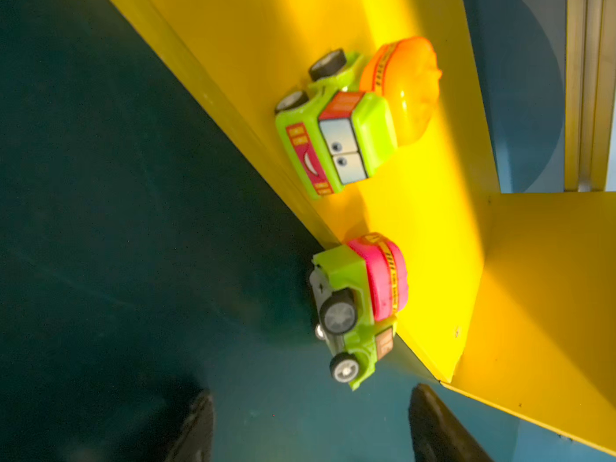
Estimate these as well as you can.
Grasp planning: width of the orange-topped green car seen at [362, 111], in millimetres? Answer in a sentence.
The physical width of the orange-topped green car seen at [362, 111] comes out to 51 mm.
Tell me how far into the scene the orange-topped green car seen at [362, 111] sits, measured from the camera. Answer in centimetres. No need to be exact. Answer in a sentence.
The distance from the camera to the orange-topped green car seen at [362, 111] is 8 cm.
